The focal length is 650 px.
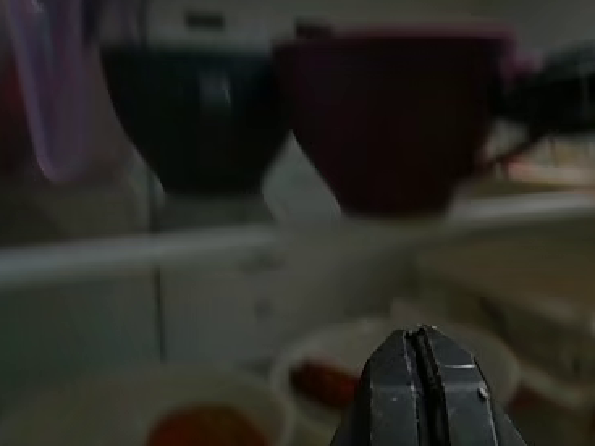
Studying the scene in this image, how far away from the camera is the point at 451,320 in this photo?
46.3 centimetres

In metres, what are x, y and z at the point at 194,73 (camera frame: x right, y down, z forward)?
(-0.040, -0.059, 0.269)

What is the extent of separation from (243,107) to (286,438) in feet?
0.55

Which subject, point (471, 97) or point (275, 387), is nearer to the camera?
point (471, 97)

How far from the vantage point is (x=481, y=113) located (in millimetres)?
227

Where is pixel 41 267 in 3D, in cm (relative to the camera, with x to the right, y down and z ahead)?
(-7.8, 1.4, 20.7)

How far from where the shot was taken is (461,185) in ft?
0.83

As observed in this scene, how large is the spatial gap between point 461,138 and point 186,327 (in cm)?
33.0

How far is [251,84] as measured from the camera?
27.3 cm

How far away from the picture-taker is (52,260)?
0.693 feet

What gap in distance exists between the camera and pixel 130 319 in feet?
1.60

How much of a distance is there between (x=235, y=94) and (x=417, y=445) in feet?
0.71

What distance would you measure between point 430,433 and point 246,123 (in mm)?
219

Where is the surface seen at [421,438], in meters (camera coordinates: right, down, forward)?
(0.015, 0.026, 0.075)

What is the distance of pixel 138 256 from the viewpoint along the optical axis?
22.1 centimetres

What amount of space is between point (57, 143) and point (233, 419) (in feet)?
0.54

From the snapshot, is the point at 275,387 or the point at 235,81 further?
the point at 275,387

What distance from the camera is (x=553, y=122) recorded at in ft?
0.66

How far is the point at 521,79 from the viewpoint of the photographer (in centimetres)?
20.8

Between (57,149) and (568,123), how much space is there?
7.81 inches
